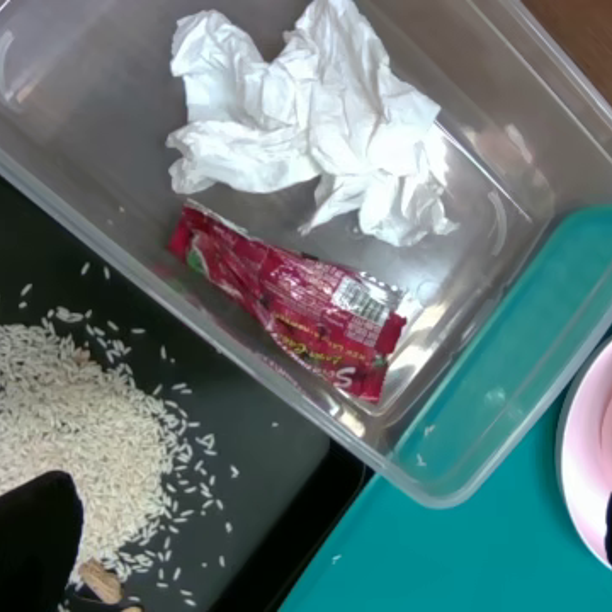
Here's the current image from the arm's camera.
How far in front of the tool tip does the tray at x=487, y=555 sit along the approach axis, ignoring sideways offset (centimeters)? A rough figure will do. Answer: Approx. 18 centimeters
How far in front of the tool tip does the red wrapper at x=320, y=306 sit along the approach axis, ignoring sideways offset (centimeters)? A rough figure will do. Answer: Approx. 20 centimeters
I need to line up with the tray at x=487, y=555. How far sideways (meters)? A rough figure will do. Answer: Right by 0.09 meters
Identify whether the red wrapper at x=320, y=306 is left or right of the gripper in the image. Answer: Left
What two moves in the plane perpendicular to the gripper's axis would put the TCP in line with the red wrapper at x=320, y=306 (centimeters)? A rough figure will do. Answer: Left by 1 centimeter, then down by 6 centimeters
